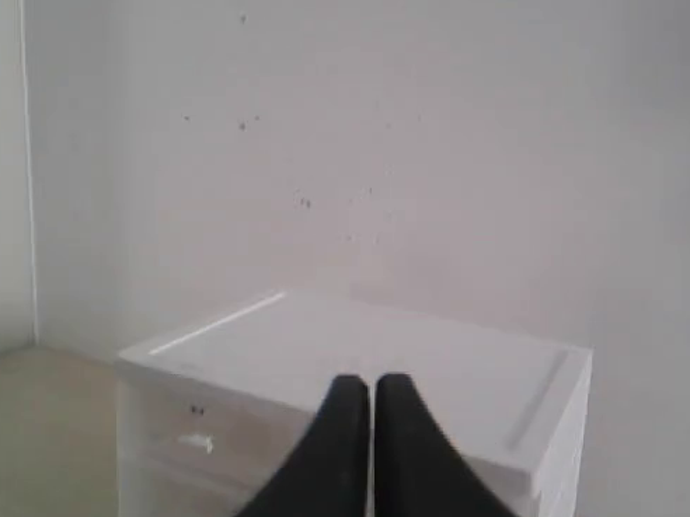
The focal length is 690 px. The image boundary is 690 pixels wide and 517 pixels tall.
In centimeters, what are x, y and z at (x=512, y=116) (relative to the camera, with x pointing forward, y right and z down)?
(73.9, 18.2, -15.4)

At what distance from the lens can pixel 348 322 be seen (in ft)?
2.272

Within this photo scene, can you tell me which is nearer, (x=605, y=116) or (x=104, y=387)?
(x=605, y=116)

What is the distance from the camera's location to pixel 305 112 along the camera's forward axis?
0.877 metres

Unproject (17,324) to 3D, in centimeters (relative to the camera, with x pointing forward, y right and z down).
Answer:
(121.6, -55.3, 11.1)

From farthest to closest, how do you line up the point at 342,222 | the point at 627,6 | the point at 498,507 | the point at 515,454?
the point at 342,222 → the point at 627,6 → the point at 515,454 → the point at 498,507

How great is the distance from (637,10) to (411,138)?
0.273 meters

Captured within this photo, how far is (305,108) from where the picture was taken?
875 millimetres

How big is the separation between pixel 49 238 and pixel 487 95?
2.584 ft

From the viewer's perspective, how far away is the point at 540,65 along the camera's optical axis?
71.3 cm

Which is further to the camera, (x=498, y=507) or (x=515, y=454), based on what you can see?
(x=515, y=454)

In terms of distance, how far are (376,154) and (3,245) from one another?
2.248ft

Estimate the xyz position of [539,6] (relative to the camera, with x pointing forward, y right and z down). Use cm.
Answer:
(70.4, 20.1, -26.2)

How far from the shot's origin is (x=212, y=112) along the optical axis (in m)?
0.954

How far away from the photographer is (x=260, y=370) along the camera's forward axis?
0.563 metres

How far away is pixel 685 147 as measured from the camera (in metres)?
0.657

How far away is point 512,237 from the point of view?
764 millimetres

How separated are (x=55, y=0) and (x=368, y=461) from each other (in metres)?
1.147

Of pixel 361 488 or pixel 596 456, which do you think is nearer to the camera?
pixel 361 488

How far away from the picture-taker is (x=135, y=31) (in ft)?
3.279

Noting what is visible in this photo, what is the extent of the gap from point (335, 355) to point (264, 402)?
0.103m

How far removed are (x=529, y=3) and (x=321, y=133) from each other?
0.294m

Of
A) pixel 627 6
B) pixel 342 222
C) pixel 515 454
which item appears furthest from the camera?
pixel 342 222
